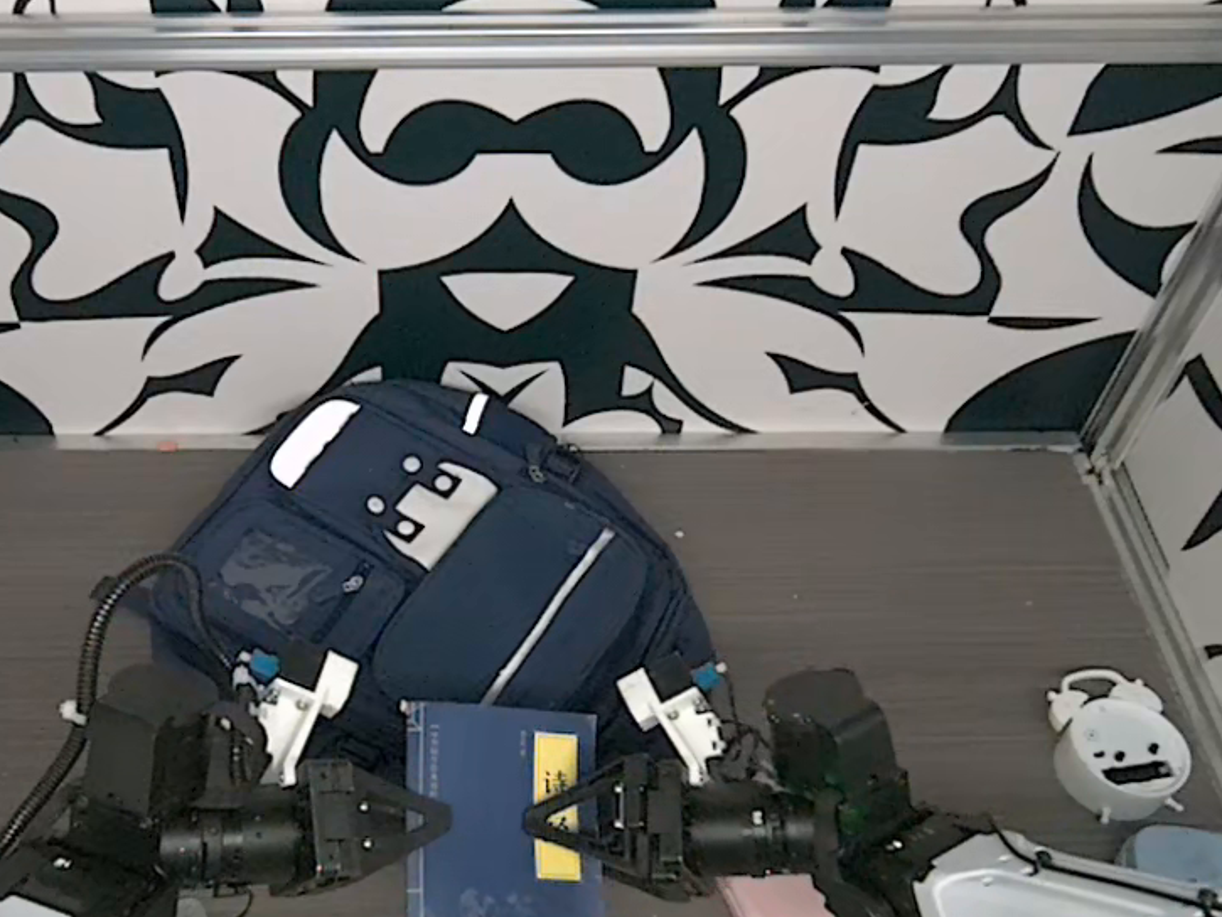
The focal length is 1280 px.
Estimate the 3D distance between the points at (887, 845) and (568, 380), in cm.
64.8
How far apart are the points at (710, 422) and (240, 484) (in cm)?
48.0
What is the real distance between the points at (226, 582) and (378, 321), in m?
0.30
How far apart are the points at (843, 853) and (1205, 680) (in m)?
0.63
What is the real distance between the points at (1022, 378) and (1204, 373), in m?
0.15
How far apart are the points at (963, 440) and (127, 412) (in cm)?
83.6
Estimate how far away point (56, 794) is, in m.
0.67
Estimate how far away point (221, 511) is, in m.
1.10
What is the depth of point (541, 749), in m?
0.82
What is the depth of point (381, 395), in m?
1.20
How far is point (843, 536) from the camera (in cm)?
118.9
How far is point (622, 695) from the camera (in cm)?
83.9
